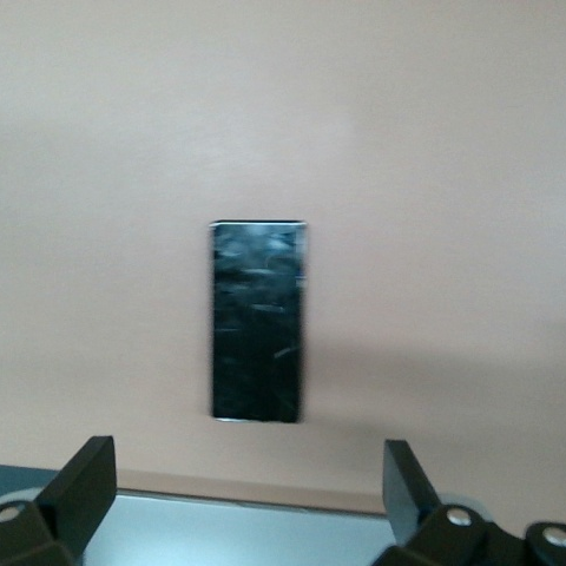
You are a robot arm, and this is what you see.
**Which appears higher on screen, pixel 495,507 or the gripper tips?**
The gripper tips.

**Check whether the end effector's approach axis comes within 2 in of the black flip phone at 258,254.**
No.

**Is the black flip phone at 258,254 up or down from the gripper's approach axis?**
Up.

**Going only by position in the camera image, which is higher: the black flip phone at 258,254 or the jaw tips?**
The black flip phone at 258,254.

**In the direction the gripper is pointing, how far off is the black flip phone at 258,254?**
20.1 cm.

